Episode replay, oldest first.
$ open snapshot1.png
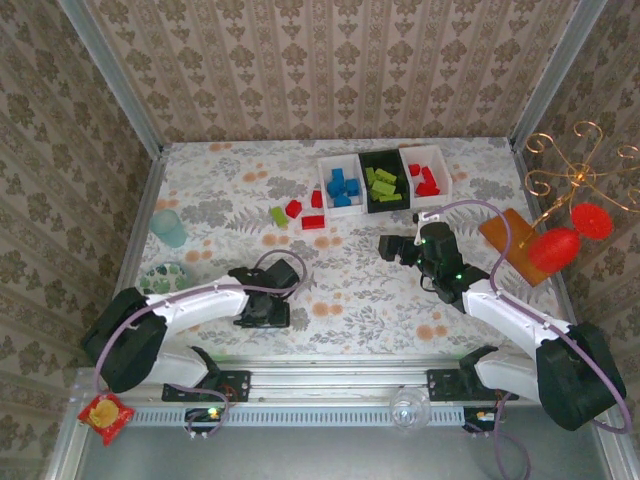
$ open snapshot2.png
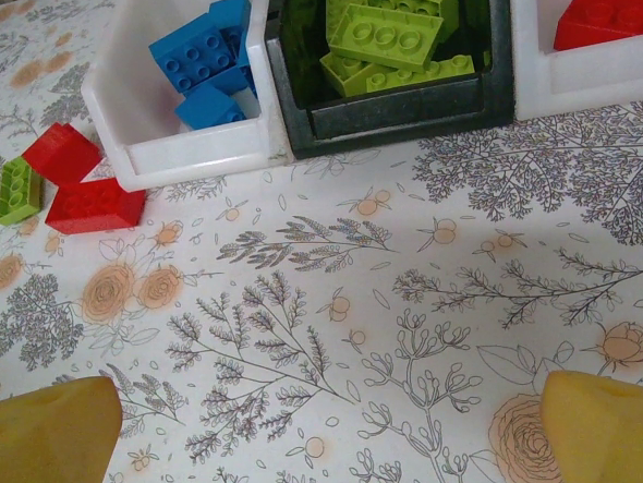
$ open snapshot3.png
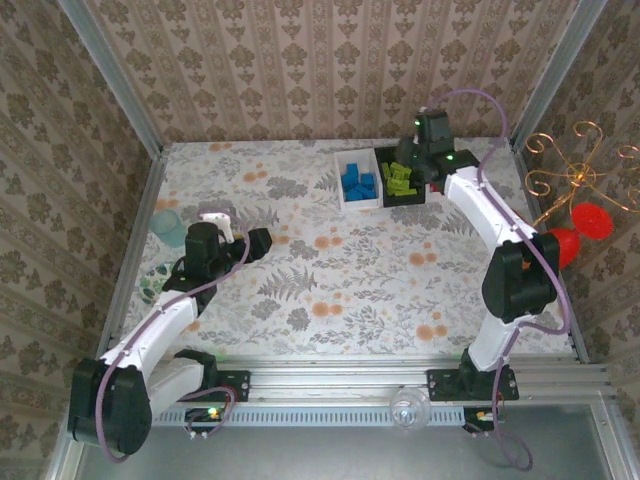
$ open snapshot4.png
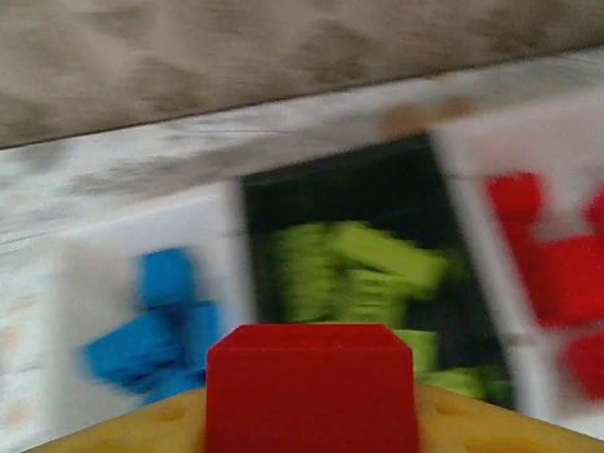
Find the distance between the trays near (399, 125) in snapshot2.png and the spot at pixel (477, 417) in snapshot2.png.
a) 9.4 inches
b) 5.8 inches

b) 5.8 inches

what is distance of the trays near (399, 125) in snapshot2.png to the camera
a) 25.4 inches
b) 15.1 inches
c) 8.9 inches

c) 8.9 inches

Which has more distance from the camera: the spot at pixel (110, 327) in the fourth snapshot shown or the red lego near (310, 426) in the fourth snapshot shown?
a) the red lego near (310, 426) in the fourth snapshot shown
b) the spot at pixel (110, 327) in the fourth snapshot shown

b) the spot at pixel (110, 327) in the fourth snapshot shown

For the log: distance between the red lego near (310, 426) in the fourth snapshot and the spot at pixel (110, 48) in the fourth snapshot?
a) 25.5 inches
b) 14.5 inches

b) 14.5 inches

